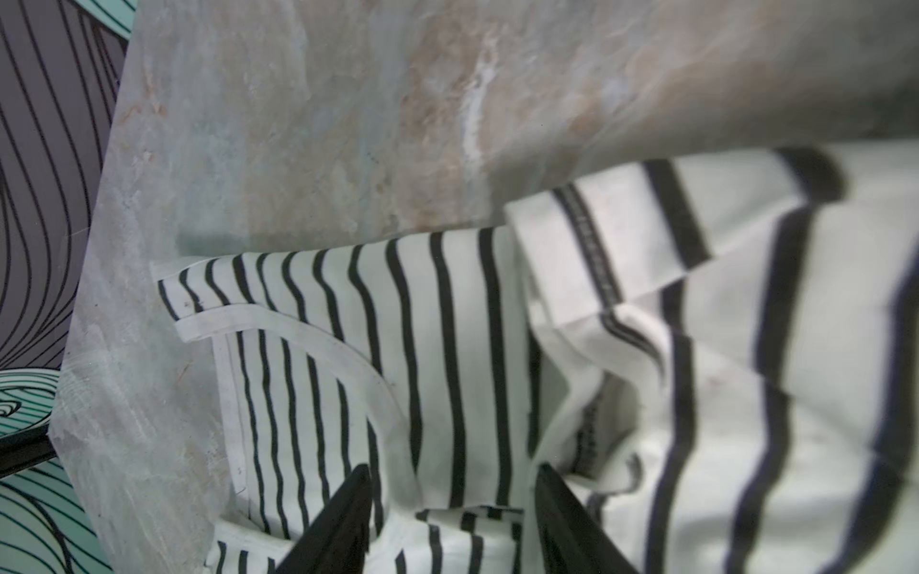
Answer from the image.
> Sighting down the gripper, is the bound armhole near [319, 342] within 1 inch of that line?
No
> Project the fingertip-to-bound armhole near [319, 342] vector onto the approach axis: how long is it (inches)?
2.3 inches
